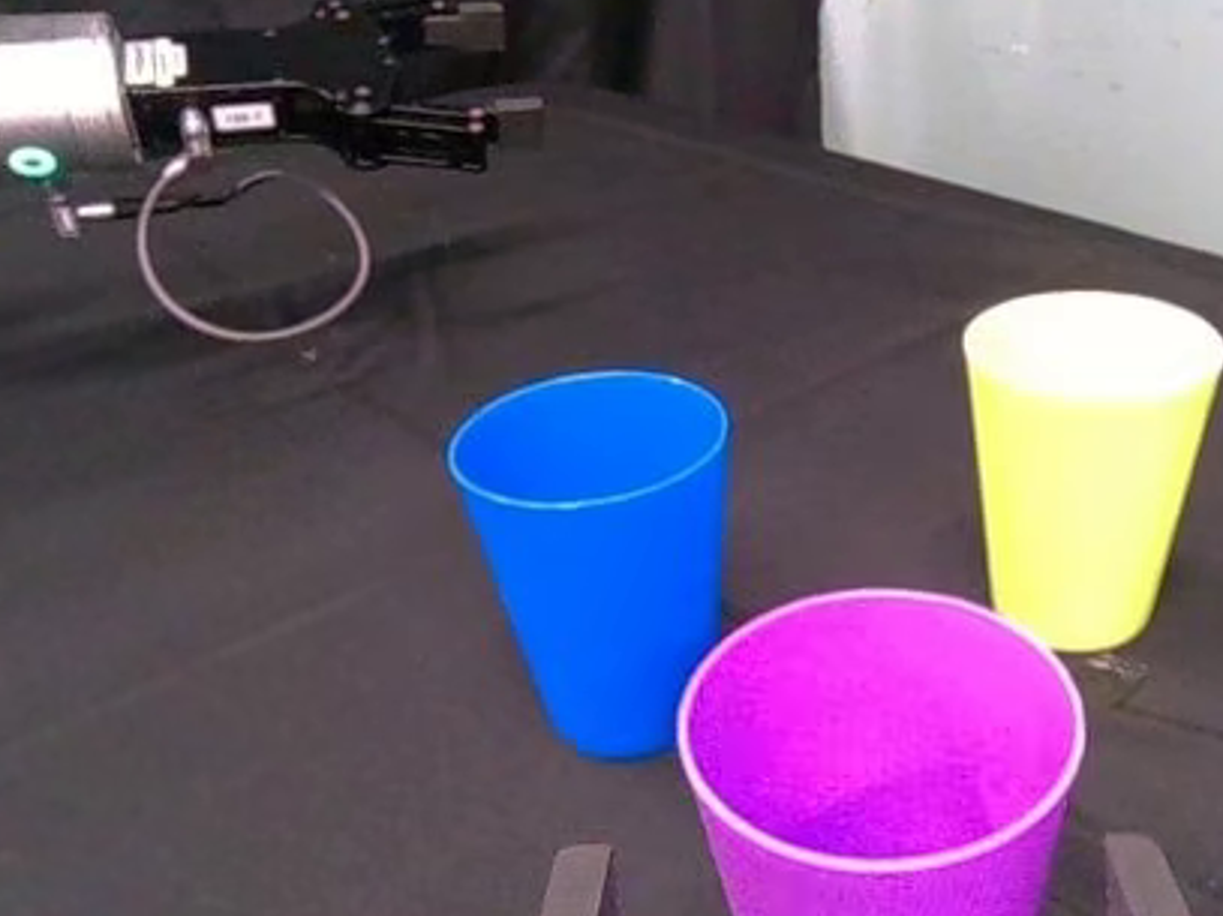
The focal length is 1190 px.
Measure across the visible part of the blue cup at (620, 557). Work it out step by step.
Physical size ≈ 5.5 cm
Edge pixels: (502, 604), (723, 517)
Apparent size = √((723 − 502)² + (604 − 517)²) = 238 px
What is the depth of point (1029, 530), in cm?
30.1
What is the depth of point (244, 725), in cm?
31.4
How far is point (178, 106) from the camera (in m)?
0.434
